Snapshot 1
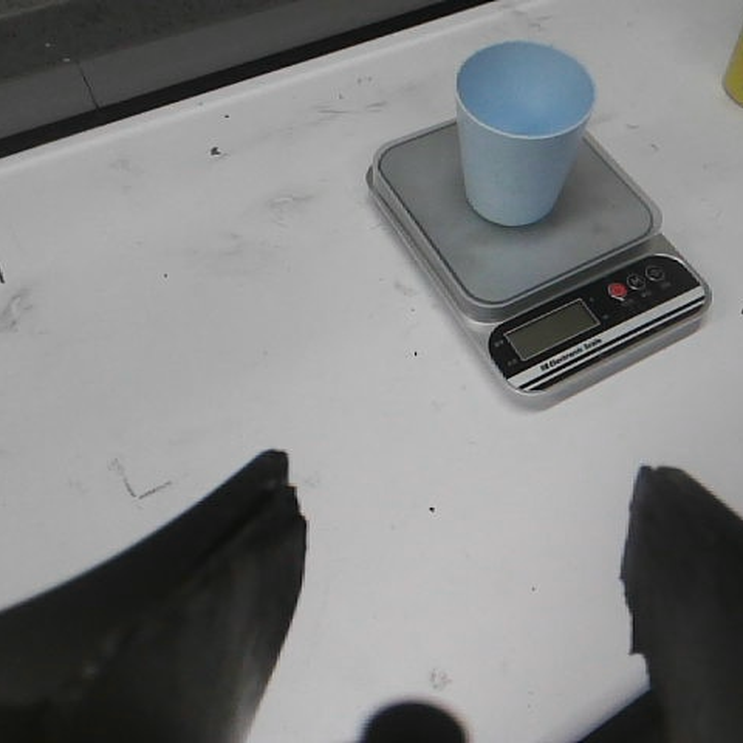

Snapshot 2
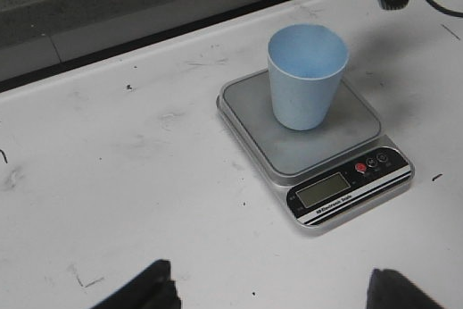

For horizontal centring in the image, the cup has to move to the left.
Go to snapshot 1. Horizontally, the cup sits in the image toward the right.
